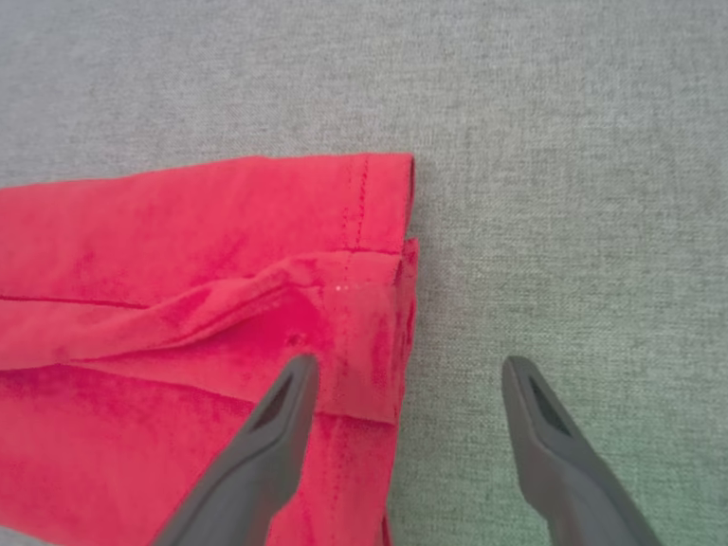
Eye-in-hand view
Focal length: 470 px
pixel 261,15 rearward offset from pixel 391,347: 0.081m
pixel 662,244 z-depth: 0.124m
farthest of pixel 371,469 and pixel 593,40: Pixel 593,40
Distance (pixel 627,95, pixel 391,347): 0.109m
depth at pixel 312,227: 0.135m
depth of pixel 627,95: 0.142m
